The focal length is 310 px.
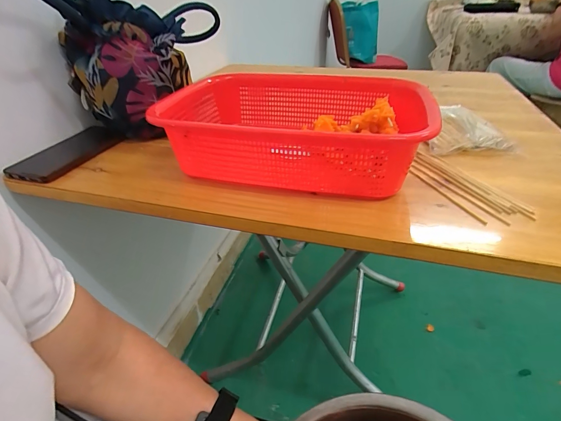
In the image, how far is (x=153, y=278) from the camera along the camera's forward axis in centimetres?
73.8

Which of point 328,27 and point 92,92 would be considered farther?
point 328,27

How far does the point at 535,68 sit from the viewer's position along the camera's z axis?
5.699ft

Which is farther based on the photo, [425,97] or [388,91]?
[388,91]

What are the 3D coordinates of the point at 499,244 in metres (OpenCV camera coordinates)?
(0.207, 0.033, 0.293)

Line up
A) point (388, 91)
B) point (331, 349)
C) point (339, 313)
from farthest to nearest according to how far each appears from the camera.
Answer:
point (339, 313) → point (331, 349) → point (388, 91)

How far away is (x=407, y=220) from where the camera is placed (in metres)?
0.332

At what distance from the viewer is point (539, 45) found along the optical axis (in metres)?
1.877

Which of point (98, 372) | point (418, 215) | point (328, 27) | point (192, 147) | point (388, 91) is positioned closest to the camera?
point (98, 372)

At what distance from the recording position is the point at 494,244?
0.294 meters

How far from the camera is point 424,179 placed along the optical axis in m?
0.393

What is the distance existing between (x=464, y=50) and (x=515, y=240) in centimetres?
209.4

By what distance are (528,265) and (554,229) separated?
0.225 feet

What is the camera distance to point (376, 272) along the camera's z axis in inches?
45.12

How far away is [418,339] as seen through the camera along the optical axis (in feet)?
3.429

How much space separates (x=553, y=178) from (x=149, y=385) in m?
0.515

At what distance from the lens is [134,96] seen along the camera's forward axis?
1.550 feet

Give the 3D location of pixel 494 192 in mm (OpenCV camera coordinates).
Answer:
(249, -21, 363)

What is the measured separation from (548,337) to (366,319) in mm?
572

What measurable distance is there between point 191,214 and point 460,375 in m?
0.988

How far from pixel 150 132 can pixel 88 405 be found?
0.379 metres

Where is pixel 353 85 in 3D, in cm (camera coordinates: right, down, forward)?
(10.9, -18.6, 47.3)

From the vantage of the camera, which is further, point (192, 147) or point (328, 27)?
point (328, 27)
